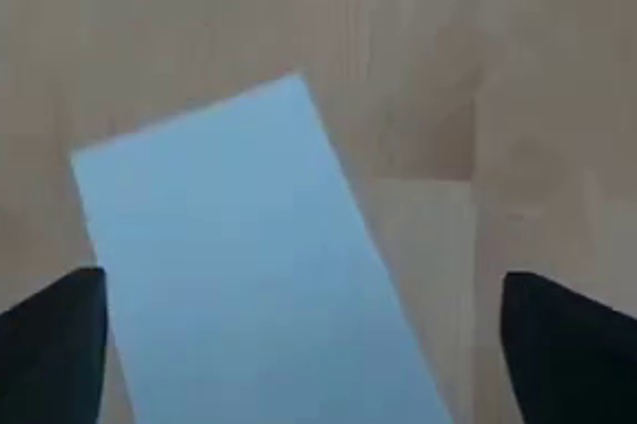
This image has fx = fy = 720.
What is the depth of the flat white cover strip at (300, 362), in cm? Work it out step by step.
Actual span ≈ 5.4 cm
Endpoints: (135, 422), (409, 324)
Span in the image = √((409 - 135)² + (422 - 324)²) = 291 px
Distance from the camera = focal length × actual span / span in the image = 720 × 5.4 / 291 = 13.4 cm
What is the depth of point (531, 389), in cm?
9.4
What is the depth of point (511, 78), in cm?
14.7
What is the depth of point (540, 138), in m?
0.142
